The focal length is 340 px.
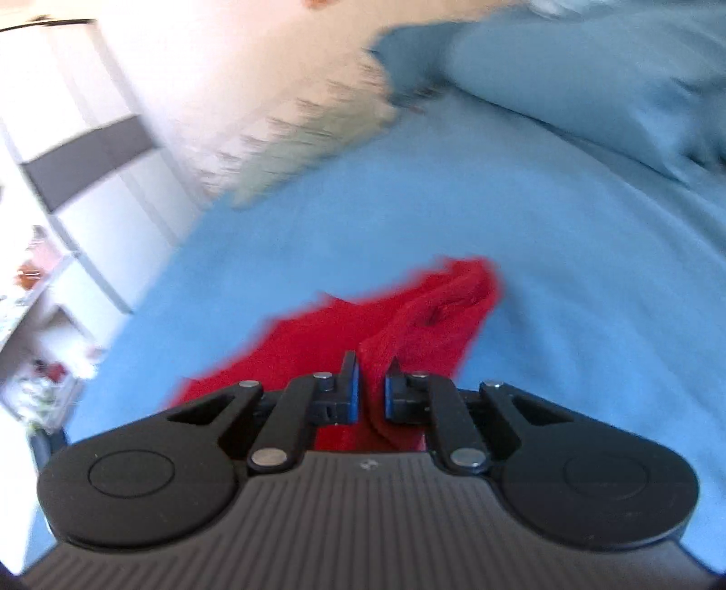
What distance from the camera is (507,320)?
267 millimetres

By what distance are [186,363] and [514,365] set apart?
19.26 inches

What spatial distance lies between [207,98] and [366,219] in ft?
4.276

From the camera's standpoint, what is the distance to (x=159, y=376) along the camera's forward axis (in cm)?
50.5

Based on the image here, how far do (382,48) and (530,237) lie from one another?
116.2 centimetres

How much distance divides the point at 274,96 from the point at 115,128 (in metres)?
0.845

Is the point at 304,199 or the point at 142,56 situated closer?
the point at 304,199

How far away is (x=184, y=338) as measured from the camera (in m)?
0.564

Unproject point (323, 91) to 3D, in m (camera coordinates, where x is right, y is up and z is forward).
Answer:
(-0.183, 0.816, 1.230)

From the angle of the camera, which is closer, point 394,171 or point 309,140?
point 394,171

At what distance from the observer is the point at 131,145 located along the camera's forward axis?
1268 mm

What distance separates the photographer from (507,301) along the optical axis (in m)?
0.281

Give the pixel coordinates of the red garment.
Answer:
(409, 318)

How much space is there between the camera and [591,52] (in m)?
0.271

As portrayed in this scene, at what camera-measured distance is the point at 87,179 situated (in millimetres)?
959

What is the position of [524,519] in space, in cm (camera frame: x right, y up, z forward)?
(2.5, -3.7, 4.0)

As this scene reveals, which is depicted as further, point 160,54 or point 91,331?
point 160,54

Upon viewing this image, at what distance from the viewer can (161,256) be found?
1.281 meters
